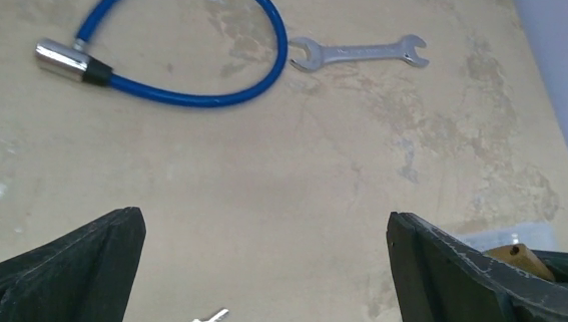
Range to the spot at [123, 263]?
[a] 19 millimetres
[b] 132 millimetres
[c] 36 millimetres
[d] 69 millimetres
b
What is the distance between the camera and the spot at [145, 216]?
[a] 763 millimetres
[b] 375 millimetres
b
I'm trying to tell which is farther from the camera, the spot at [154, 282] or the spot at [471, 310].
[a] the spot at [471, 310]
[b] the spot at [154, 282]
b
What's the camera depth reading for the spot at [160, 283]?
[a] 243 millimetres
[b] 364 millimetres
b
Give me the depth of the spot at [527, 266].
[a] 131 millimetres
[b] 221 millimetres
b
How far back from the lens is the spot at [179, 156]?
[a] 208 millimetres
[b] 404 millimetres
b
